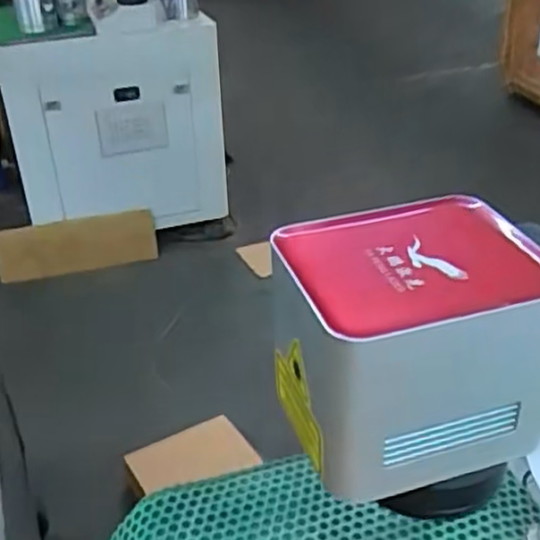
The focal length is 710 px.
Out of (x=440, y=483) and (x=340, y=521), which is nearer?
(x=440, y=483)

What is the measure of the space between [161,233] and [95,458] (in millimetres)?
723

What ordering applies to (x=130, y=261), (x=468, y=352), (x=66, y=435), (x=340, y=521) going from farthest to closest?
(x=130, y=261) → (x=66, y=435) → (x=340, y=521) → (x=468, y=352)

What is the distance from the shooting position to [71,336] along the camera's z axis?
1.860 metres

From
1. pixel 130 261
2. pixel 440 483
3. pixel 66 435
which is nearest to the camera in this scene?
pixel 440 483

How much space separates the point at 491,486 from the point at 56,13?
1.790 meters

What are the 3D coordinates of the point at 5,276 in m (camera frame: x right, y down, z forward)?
(-0.769, 0.020, 2.084)

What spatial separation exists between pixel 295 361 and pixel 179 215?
1770mm

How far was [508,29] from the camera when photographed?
241.5 cm

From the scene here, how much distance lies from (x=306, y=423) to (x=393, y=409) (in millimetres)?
46

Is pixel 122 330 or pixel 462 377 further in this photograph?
pixel 122 330

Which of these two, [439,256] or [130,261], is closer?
[439,256]

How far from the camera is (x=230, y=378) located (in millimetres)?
1731

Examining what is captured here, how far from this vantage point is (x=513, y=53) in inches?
95.02

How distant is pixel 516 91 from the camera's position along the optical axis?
2.519 meters

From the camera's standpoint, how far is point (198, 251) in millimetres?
2084

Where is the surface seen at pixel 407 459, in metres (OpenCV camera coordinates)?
(0.064, 0.089, 0.330)

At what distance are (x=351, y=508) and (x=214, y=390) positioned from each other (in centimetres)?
112.6

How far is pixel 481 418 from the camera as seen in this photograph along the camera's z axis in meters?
0.328

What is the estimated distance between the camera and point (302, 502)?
0.649m

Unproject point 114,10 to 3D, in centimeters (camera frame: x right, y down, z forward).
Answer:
(-36.6, -61.3, 168.8)

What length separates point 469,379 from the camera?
31.8cm

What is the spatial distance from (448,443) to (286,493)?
35.7 centimetres
